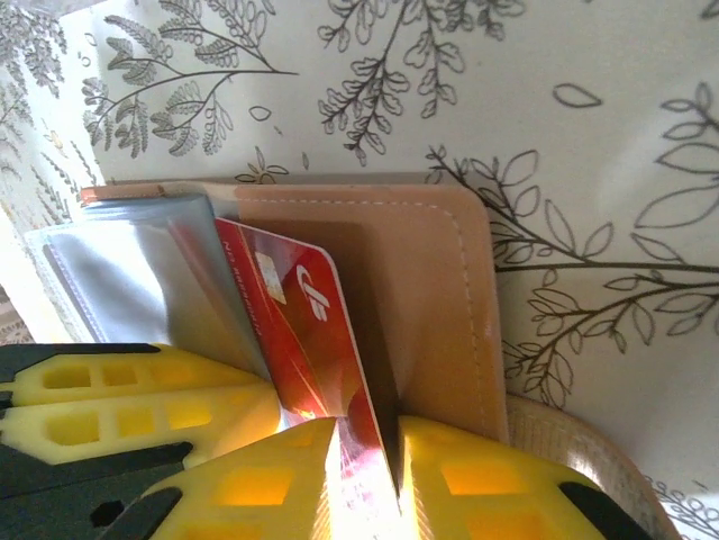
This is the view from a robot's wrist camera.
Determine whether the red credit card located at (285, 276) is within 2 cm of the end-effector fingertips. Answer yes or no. No
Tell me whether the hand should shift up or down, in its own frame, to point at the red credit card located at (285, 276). Up
